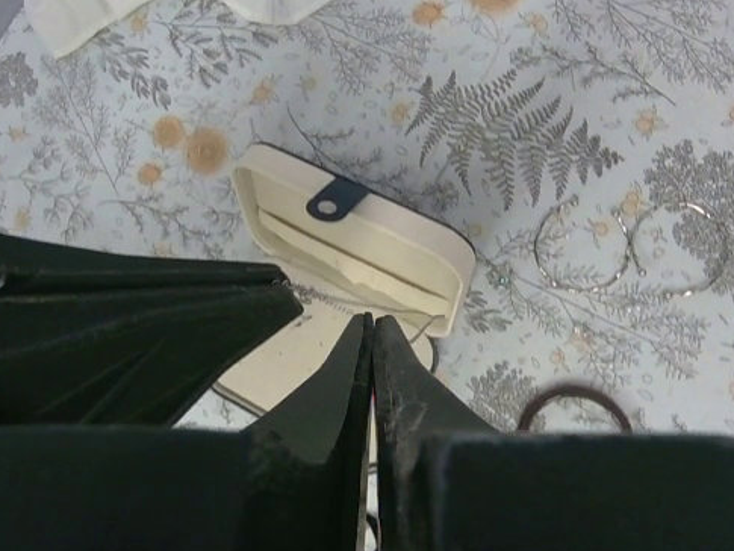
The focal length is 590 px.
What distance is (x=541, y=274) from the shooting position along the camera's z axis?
42.4 centimetres

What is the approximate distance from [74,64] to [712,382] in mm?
574

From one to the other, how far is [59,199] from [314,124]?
9.48 inches

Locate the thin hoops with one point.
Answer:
[627, 252]

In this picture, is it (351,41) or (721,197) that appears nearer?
(721,197)

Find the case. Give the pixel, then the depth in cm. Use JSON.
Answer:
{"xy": [359, 250], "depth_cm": 38.7}

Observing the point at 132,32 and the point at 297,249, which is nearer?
the point at 297,249

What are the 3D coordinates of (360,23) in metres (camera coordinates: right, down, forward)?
(-0.005, -0.200, 0.462)

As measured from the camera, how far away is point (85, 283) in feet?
0.459

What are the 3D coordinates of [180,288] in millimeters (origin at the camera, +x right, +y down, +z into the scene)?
(-47, 3, 151)

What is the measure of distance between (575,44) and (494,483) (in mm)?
454

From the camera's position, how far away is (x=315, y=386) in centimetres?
9.7

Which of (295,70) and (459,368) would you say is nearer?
(459,368)

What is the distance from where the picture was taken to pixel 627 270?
41.1cm

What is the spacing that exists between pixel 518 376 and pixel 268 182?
0.221 meters

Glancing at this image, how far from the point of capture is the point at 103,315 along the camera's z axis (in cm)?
13.5

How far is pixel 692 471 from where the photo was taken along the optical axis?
0.108 ft

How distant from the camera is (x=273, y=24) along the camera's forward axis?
1.536 feet

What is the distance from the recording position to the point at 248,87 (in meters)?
0.482
